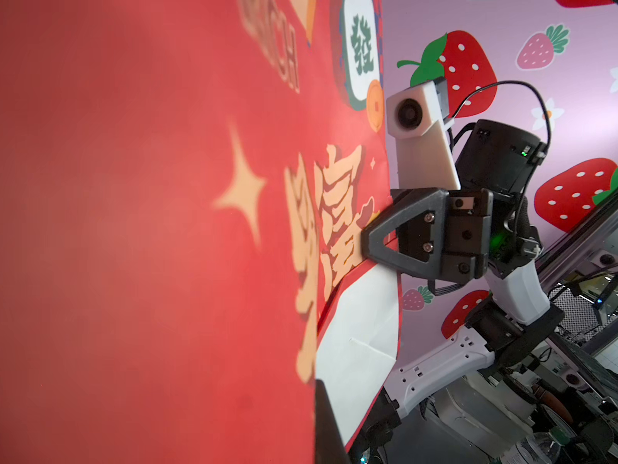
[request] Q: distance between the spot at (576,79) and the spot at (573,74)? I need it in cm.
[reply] 1.0 centimetres
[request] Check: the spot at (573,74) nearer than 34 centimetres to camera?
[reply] nope
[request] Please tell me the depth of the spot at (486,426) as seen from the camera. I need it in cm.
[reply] 69.3 centimetres
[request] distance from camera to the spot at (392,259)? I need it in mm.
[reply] 171 millimetres
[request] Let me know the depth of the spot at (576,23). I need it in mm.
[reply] 492 millimetres
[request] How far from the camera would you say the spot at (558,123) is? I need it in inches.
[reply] 20.9 inches
